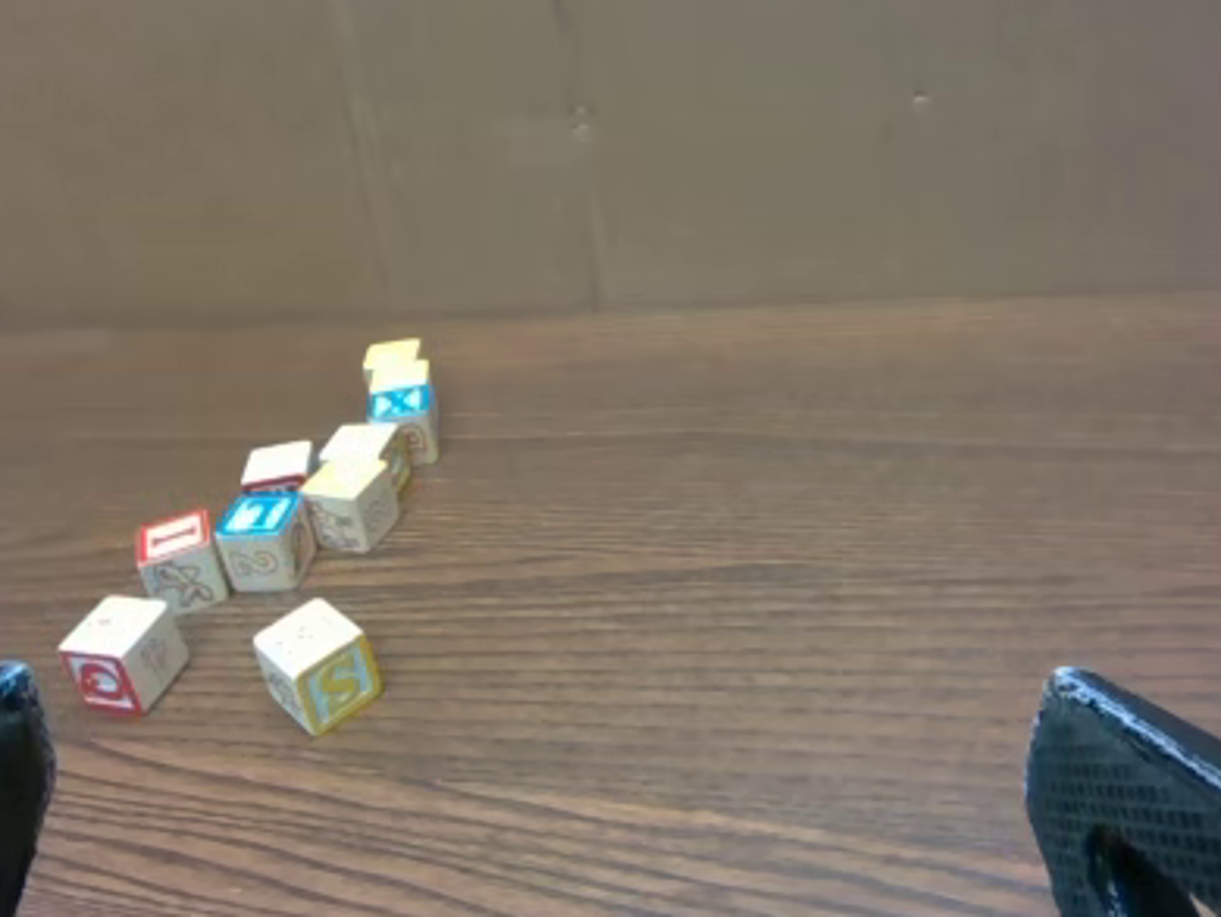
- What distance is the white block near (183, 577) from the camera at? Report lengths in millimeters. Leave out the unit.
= 423
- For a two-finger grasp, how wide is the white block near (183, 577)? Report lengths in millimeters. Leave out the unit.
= 32
